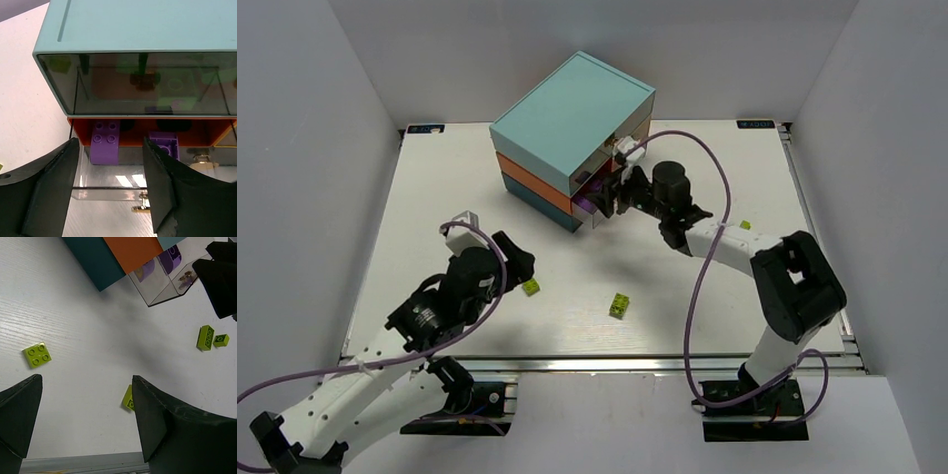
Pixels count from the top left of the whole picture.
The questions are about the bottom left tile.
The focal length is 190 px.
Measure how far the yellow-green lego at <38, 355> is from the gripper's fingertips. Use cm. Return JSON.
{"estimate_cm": 16.6}
